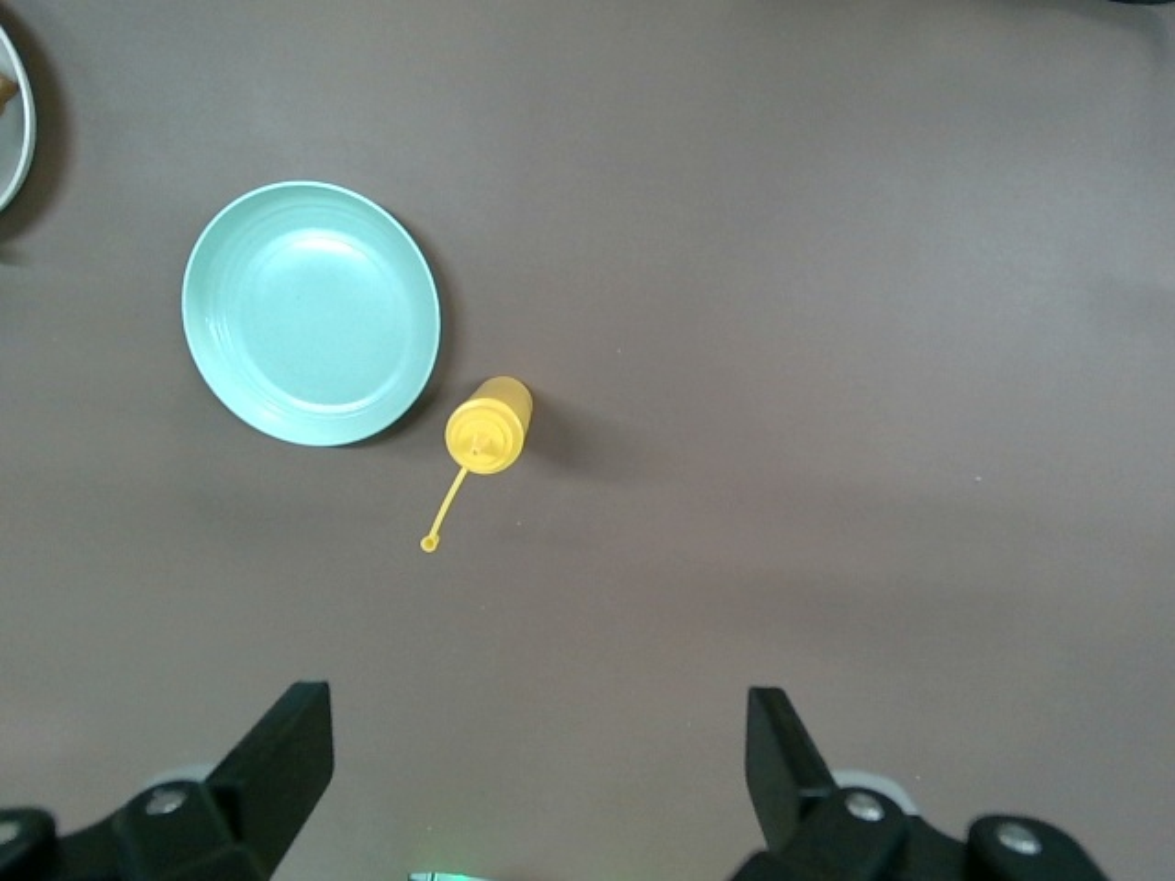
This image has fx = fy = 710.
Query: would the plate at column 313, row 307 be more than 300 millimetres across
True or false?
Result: false
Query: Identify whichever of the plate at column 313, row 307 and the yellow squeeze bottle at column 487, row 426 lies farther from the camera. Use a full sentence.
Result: Of the pair the plate at column 313, row 307 and the yellow squeeze bottle at column 487, row 426, the one farther out is the plate.
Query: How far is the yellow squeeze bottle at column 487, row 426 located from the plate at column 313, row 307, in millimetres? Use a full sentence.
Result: As the crow flies, the yellow squeeze bottle at column 487, row 426 to the plate at column 313, row 307 is 226 millimetres.
